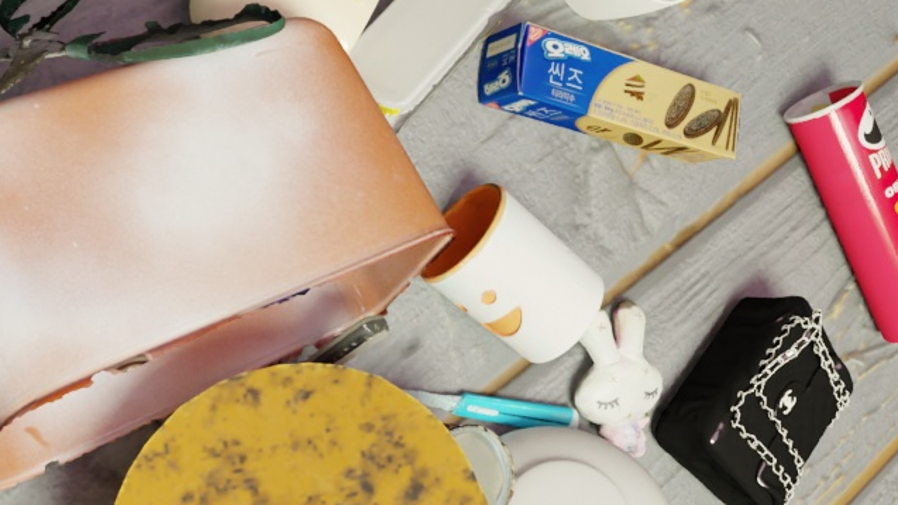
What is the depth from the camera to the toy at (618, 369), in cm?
97.0
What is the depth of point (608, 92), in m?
0.939
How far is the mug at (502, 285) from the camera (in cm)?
89.6
